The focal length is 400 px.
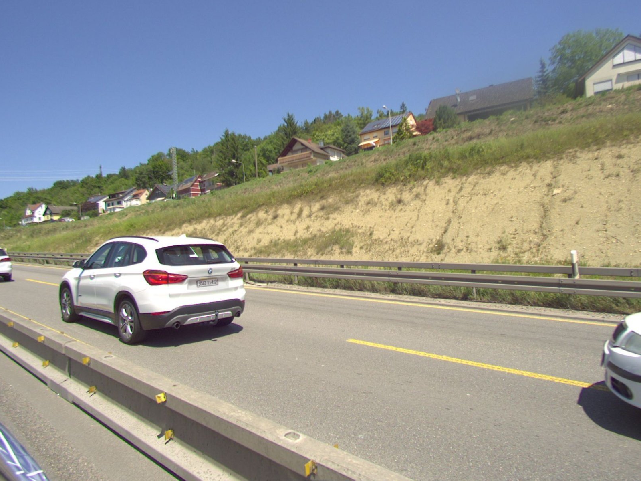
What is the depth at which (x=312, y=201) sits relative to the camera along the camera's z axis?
24425mm

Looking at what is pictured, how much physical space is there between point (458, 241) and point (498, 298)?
6032mm

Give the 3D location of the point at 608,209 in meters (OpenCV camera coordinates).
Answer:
(9.39, -0.99, 13.06)

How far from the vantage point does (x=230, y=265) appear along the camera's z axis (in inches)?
200

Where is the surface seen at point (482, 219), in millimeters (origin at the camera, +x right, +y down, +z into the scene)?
(6305, -793, 15549)

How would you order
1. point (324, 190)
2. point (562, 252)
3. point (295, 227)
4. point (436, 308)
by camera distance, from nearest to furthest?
point (436, 308) < point (562, 252) < point (295, 227) < point (324, 190)

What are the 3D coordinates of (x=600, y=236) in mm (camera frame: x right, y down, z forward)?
(8522, -113, 12185)

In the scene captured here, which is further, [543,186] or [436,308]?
[543,186]

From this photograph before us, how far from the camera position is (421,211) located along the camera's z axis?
58.8 ft

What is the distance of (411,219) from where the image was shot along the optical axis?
1769 centimetres

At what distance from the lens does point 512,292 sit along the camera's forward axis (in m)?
9.31

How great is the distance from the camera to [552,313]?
7511 mm

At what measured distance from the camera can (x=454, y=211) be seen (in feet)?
55.3

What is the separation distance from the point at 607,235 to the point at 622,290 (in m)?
5.62

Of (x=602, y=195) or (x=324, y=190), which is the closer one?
(x=602, y=195)

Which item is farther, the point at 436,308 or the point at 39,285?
the point at 39,285

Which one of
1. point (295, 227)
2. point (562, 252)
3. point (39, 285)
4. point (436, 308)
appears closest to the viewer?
point (436, 308)

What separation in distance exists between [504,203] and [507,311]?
29.2 ft

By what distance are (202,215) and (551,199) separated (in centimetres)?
2397

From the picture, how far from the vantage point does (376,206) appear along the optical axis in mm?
20079

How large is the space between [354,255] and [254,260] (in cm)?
1115

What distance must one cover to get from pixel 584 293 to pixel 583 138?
1250 cm

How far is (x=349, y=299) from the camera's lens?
34.5ft
